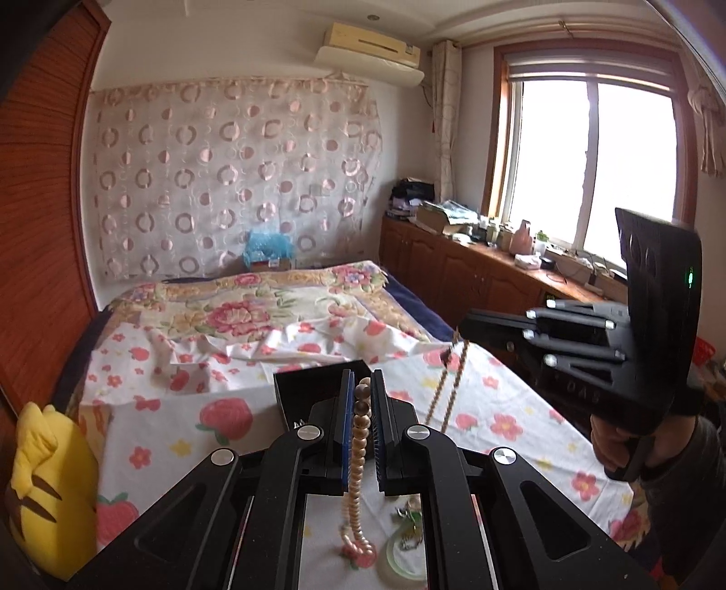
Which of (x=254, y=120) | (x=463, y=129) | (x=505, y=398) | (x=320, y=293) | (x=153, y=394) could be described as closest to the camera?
(x=505, y=398)

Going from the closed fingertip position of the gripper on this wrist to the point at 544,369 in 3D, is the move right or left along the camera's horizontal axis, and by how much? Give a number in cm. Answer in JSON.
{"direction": "right", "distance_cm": 9.4}

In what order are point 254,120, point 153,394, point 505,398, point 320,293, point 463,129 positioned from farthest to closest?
point 463,129, point 254,120, point 320,293, point 153,394, point 505,398

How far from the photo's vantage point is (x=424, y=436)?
0.248 feet

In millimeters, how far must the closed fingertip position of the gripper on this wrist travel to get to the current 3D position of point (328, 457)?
60

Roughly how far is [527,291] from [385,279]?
2.506 ft

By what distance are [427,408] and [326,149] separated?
2.018 metres

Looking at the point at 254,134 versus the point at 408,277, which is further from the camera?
the point at 408,277

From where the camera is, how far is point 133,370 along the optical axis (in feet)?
2.043

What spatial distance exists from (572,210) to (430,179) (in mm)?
1257

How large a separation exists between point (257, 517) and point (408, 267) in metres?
2.148

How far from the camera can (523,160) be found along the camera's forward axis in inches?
63.40

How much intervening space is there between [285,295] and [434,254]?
3.531 ft

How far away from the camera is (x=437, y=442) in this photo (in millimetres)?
73

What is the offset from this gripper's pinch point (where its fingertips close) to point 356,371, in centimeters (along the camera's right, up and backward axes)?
(-0.8, -5.2, -25.2)

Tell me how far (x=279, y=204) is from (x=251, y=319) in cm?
120.9

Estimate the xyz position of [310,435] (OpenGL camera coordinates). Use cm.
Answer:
(-1.6, -3.8, -7.7)

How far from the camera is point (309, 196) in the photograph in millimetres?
1981

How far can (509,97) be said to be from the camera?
143.6 centimetres

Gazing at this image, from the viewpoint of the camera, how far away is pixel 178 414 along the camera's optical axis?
1.016 feet

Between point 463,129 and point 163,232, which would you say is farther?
point 463,129

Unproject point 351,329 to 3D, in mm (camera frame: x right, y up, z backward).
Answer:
(-38, -73, -988)

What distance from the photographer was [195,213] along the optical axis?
1639 mm

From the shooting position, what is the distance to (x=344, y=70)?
1574mm

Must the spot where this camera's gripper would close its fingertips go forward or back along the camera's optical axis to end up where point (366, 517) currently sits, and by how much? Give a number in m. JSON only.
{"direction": "forward", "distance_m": 0.103}

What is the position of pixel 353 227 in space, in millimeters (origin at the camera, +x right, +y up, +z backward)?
(-73, 669, -2233)

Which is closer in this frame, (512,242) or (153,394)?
(153,394)
